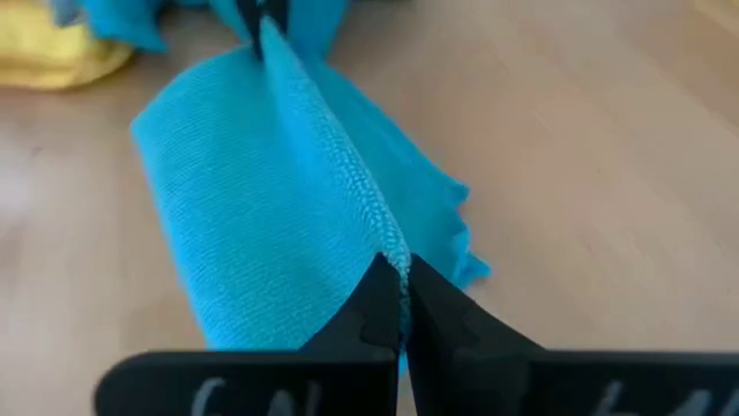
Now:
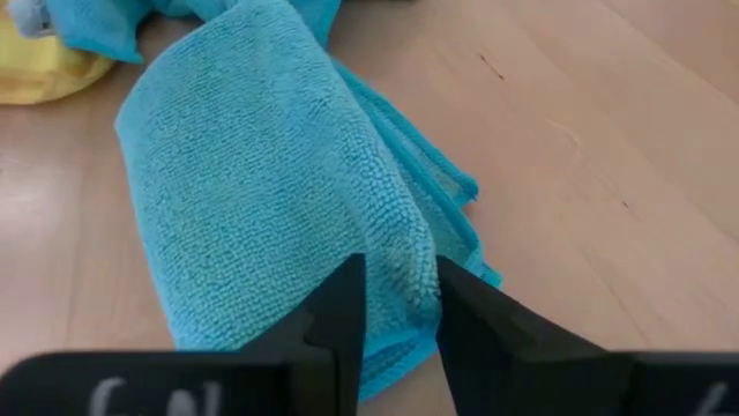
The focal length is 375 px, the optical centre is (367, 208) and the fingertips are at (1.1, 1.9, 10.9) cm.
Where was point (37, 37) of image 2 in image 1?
[66, 27]
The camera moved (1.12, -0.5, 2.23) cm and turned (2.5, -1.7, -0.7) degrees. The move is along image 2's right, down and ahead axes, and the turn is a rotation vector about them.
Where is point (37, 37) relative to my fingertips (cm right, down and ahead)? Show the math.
Match in image 1: (66, 27)
Lens distortion: small
Without the rotation = (66, 27) rotated by (-2.5, 1.7, 0.7) degrees = (92, 47)
Disparity in x = 92 − 37 = 55 px
Pixels from centre = 92 − 367 = -275 px
Depth = (focal length × move right − pixels from centre × move ahead) / disparity = (375 × 1.12 − (-275) × 2.23) / 55 = (420 − (-613.25)) / 55 = 1033.25 / 55 = 18.8 cm
Right of the camera ≈ -16.7 cm
Down from the camera ≈ -8.6 cm
From the fingertips = (right, down, depth) − fingertips = (-16.7, -8.6, 18.8) − (1.1, 1.9, 10.9) = (-17.8, -10.5, 7.9) cm
If I closed now, would that point be between the fingertips? no
